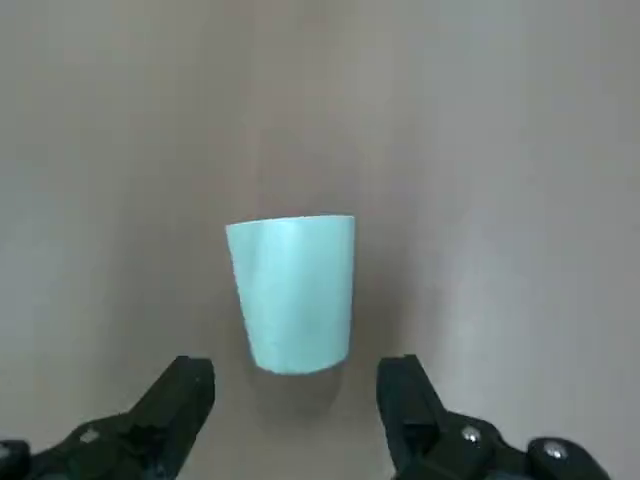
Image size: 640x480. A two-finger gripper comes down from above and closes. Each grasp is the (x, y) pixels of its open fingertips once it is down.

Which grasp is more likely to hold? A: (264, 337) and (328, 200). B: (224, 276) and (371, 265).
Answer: B

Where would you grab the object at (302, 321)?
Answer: [[228, 297], [368, 281]]

